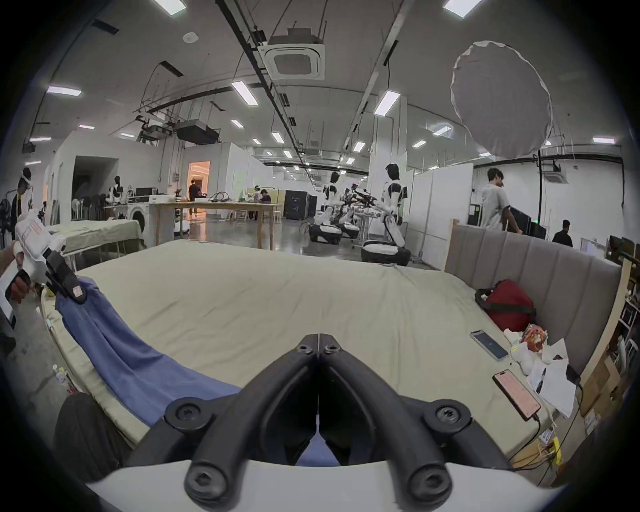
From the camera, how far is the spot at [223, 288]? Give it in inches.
23.5 in from the camera.
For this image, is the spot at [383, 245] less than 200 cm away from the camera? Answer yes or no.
no
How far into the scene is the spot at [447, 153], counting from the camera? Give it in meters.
Close to 6.555 m.
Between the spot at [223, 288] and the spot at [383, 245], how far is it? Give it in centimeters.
Looks like 234.0 cm.
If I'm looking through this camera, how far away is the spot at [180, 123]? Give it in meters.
That's 4.184 m.
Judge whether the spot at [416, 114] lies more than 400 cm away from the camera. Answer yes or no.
yes
